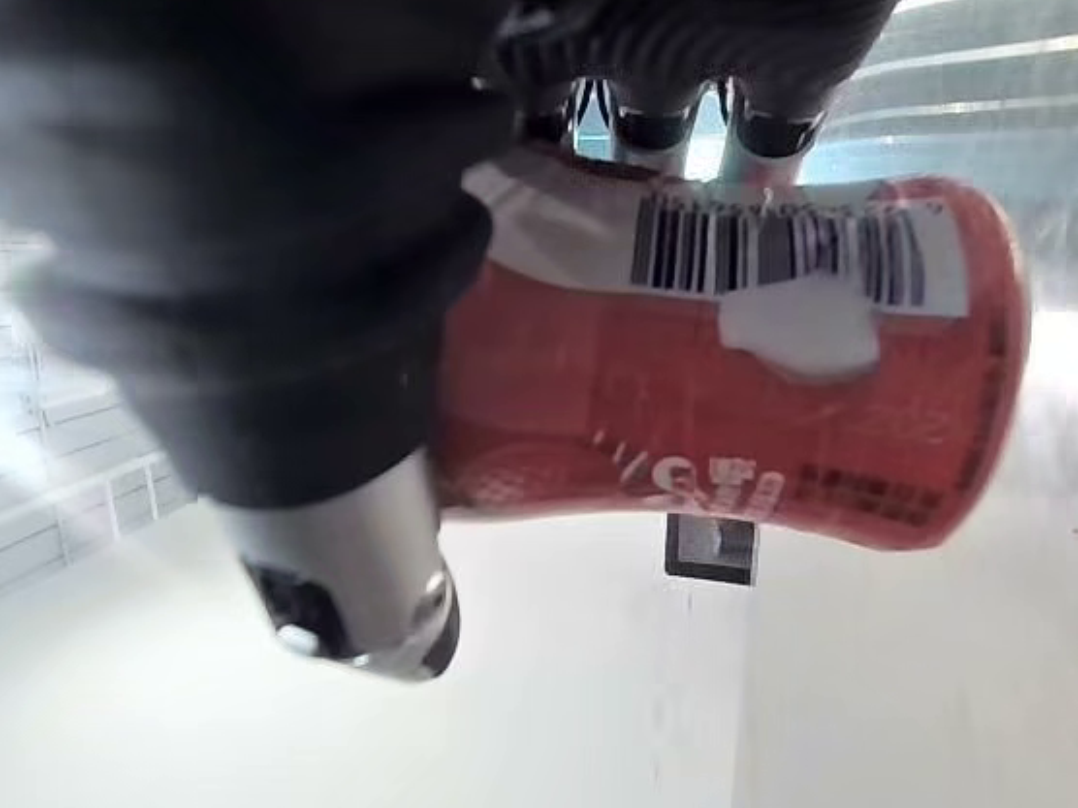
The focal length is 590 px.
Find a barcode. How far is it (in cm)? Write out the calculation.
Location: (697, 247)
Edges: (634, 246), (924, 257)
Apparent span = √((924 − 634)² + (257 − 246)²) = 290 px
Actual span ≈ 4.0 cm
Distance = focal length × actual span / apparent span = 590 × 4.0 / 290 = 8.1 cm
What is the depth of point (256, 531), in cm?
7.0
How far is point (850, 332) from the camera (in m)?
0.082
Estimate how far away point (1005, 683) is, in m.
0.240
